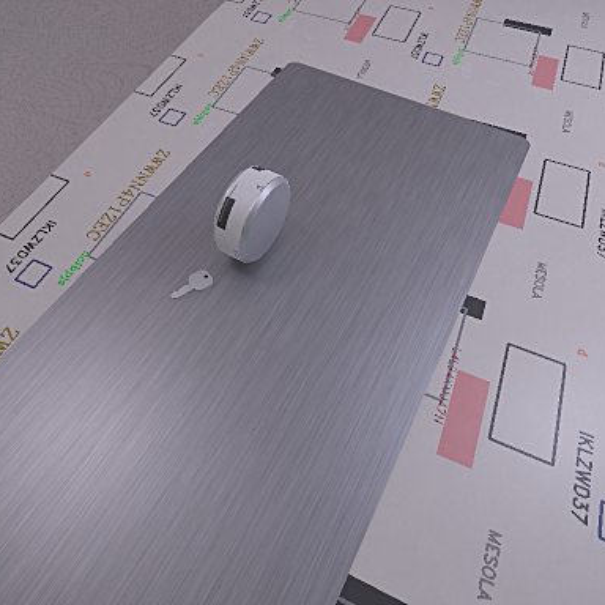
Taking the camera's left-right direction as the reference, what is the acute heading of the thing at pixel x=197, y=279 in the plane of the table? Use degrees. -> 38 deg.
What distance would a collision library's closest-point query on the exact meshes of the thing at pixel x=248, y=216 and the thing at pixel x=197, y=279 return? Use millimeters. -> 25 mm.
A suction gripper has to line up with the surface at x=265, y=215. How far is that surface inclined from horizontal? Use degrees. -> 89 deg.
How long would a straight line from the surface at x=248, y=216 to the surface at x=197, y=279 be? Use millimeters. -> 88 mm.
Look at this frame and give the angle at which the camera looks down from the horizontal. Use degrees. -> 58 deg.
